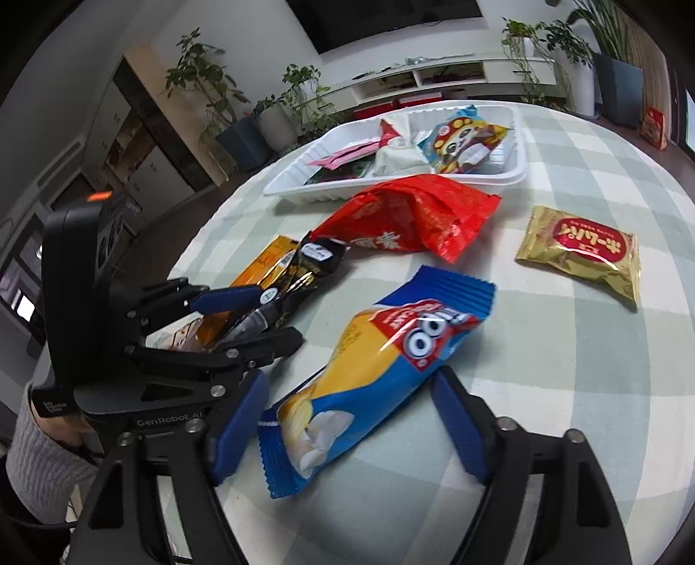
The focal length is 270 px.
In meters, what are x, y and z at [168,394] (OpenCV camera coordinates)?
(-0.081, 0.042, 0.094)

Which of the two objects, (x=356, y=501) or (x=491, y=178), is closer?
(x=356, y=501)

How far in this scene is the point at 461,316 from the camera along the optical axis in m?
0.10

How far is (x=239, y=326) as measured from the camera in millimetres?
175

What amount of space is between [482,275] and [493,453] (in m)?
0.11

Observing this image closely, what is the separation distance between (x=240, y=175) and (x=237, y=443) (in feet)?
9.85

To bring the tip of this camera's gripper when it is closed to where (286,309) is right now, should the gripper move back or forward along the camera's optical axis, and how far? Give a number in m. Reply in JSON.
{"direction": "forward", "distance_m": 0.052}

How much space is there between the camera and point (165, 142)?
7.255 ft

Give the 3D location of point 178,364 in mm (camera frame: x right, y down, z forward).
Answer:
(-84, 31, 110)

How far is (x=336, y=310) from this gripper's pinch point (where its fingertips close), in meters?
0.06

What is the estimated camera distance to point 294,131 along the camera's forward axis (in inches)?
79.53

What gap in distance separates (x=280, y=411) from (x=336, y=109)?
2.20 m

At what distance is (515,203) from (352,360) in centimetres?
17.2

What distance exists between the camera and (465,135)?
179 mm

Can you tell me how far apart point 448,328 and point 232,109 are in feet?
9.27

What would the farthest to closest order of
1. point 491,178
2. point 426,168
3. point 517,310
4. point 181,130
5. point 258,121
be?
point 181,130 > point 258,121 > point 426,168 > point 491,178 > point 517,310

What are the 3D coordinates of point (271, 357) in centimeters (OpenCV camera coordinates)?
(-4.4, 3.1, 14.5)

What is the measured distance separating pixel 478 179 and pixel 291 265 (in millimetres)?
148

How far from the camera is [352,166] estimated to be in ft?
0.91

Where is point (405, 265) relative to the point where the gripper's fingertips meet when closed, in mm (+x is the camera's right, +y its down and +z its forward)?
(37, -60, 44)

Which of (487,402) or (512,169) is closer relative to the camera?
(487,402)

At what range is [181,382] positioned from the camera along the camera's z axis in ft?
0.33

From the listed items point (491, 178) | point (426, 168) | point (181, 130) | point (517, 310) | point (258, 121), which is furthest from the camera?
point (181, 130)

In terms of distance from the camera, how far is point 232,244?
1.003 feet

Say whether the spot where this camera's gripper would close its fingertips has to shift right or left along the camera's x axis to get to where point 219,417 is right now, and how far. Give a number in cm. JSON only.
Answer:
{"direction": "left", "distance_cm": 4.4}

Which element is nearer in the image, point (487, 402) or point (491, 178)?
point (487, 402)

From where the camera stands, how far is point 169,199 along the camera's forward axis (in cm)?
310.0
